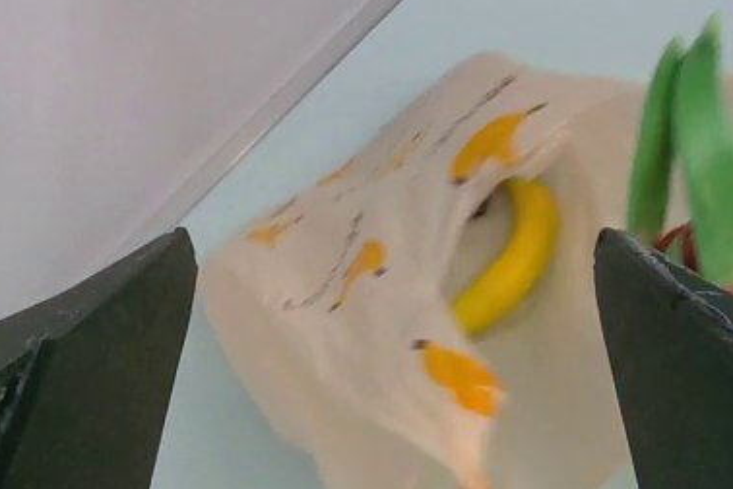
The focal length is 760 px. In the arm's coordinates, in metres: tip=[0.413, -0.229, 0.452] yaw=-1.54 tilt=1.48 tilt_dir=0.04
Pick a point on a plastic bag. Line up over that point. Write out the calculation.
Plastic bag: at (456, 445)
Where the gripper would land: (434, 441)
Offset right in the picture ≈ 0.008 m
Offset up in the picture ≈ -0.003 m
Picture right, in the arm's axes = (cos(yaw), sin(yaw)) = (cos(-1.54), sin(-1.54)) = (0.031, -1.000)
Picture up, in the arm's axes = (-sin(yaw), cos(yaw)) = (1.000, 0.031)
Move = offset right × picture right + offset up × picture up = 0.008 × (0.031, -1.000) + (-0.003) × (1.000, 0.031) = (-0.003, -0.008) m
Target = tip + move = (0.413, -0.229) + (-0.003, -0.008) = (0.410, -0.237) m
Distance to move = √((-0.003)² + (-0.008)²) = 0.009 m
Lined up before moving (within 0.02 m)? 0.009 < 0.02, so yes
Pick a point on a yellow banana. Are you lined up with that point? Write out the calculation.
Yellow banana: at (512, 276)
Where the gripper would land: (434, 441)
Offset right in the picture ≈ 0.051 m
Offset up in the picture ≈ 0.182 m
Picture right, in the arm's axes = (cos(yaw), sin(yaw)) = (cos(-1.54), sin(-1.54)) = (0.031, -1.000)
Picture up, in the arm's axes = (-sin(yaw), cos(yaw)) = (1.000, 0.031)
Move = offset right × picture right + offset up × picture up = 0.051 × (0.031, -1.000) + 0.182 × (1.000, 0.031) = (0.184, -0.045) m
Target = tip + move = (0.413, -0.229) + (0.184, -0.045) = (0.597, -0.274) m
Distance to move = √(0.184² + (-0.045)²) = 0.189 m
Lined up (within 0.02 m)? 0.189 ≥ 0.02, so no
